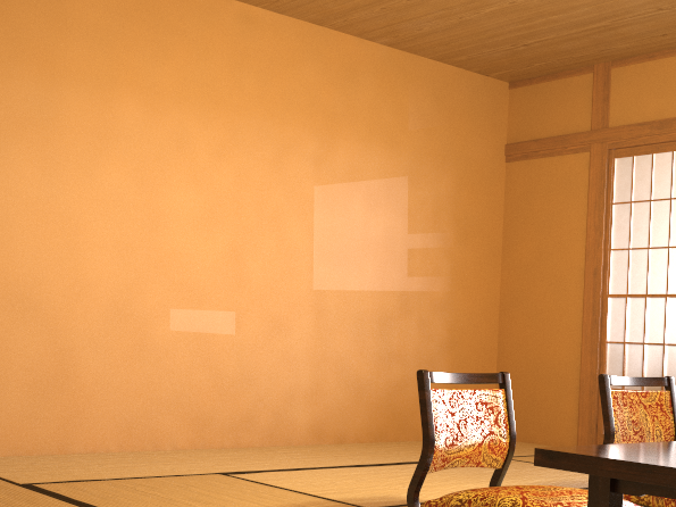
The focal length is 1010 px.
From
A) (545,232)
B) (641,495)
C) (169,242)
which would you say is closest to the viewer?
(641,495)

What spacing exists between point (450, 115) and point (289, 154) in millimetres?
1448

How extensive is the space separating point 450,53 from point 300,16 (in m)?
1.16

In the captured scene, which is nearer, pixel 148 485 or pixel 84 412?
pixel 148 485

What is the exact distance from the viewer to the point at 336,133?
20.3 ft

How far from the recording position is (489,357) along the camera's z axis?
710 cm

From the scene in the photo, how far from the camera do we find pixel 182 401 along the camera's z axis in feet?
17.6

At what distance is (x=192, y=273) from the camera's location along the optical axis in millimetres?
5442

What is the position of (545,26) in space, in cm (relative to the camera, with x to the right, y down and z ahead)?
(119, -130, 604)

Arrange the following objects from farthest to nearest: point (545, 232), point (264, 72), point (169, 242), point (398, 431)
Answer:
1. point (545, 232)
2. point (398, 431)
3. point (264, 72)
4. point (169, 242)

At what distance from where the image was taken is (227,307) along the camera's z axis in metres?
5.60

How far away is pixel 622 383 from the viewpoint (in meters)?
4.40

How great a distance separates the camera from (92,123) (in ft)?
16.6

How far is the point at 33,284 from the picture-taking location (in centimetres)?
481

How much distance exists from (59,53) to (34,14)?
22 centimetres

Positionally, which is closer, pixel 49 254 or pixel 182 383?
pixel 49 254

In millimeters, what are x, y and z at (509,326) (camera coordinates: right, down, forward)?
(1187, 513, 7102)

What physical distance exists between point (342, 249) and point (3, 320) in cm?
223

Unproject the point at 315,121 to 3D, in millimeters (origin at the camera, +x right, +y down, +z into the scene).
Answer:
(-139, -785, 6077)

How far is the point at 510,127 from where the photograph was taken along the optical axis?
7.27 metres

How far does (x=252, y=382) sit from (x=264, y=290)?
532mm

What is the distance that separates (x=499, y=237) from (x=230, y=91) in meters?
2.45

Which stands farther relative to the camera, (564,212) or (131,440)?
(564,212)
